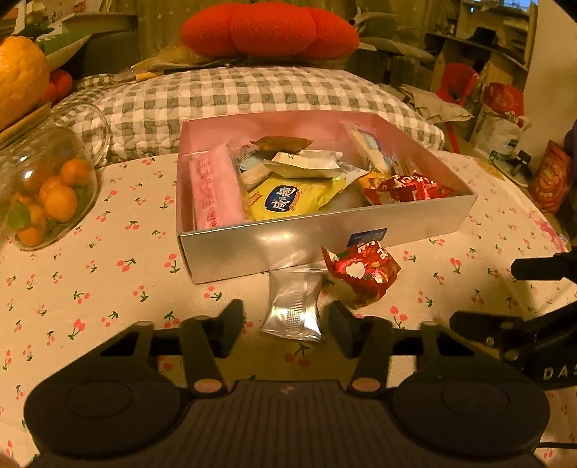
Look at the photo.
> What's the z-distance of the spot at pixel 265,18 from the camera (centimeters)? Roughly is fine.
~31cm
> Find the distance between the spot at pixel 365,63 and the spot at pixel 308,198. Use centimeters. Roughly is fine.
~201cm
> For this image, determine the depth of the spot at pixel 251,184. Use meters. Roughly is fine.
~0.22m
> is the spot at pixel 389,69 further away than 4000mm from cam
no
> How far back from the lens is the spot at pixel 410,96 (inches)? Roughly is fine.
~41in
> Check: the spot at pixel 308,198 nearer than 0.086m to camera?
no
